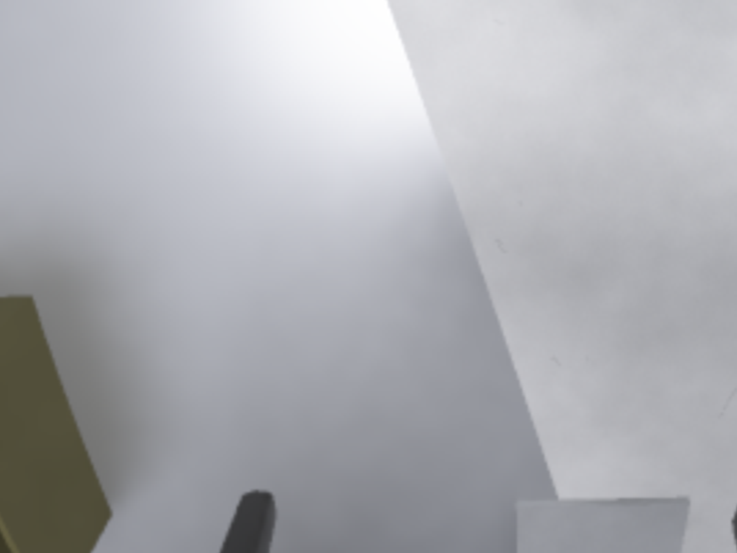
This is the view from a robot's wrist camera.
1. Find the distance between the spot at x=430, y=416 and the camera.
approx. 31.9 cm
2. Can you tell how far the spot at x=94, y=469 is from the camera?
approx. 37.0 cm
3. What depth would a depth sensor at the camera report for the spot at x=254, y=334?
approx. 31.5 cm
